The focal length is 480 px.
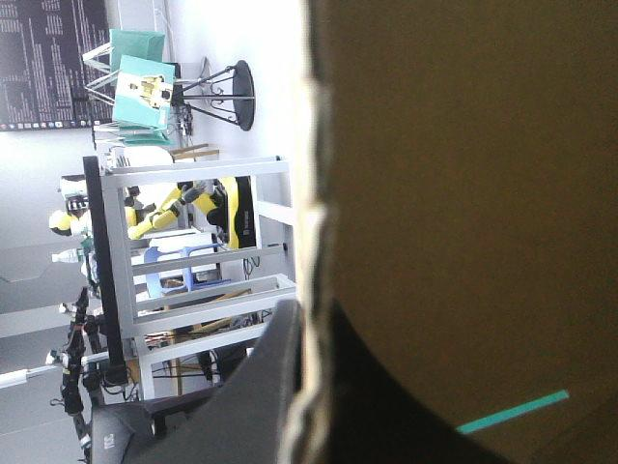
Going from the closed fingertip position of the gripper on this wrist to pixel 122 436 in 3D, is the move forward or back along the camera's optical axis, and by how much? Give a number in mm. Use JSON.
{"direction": "forward", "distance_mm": 1252}

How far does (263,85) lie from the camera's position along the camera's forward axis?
316.9cm

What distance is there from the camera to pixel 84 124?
501.0 cm

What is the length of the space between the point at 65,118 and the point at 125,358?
3956mm

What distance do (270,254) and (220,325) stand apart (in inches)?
44.04

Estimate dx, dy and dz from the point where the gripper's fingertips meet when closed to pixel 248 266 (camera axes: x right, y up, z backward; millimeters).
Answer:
(-444, -425, -3616)

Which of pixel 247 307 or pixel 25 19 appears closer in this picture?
pixel 247 307

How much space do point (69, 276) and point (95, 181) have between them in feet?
12.347

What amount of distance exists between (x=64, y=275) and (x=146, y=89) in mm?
2557

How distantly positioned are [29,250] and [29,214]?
14.38 inches

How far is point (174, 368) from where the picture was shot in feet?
7.796

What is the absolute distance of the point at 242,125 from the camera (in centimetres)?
360.2

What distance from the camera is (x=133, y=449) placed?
132.7 cm

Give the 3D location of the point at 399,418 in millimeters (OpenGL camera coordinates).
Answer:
(13, -30, -69)

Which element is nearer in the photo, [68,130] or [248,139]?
[248,139]

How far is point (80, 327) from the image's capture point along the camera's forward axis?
79.49 inches

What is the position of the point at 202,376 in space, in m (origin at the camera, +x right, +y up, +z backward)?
(-0.484, -0.794, -2.263)

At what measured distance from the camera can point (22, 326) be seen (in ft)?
15.238

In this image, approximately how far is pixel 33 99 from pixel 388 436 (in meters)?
5.707

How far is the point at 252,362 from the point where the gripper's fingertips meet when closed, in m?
0.036

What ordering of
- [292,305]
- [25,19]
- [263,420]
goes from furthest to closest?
[25,19]
[292,305]
[263,420]

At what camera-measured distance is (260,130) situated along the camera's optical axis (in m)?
3.302

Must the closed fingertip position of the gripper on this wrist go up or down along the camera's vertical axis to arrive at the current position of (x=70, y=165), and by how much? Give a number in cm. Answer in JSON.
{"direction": "up", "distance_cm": 46.4}

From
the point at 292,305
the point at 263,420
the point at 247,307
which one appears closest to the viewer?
the point at 263,420

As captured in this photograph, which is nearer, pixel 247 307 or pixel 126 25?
pixel 247 307

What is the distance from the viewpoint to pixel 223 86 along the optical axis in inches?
151.99

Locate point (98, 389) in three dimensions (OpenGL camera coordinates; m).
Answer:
(-0.752, -0.661, -1.762)
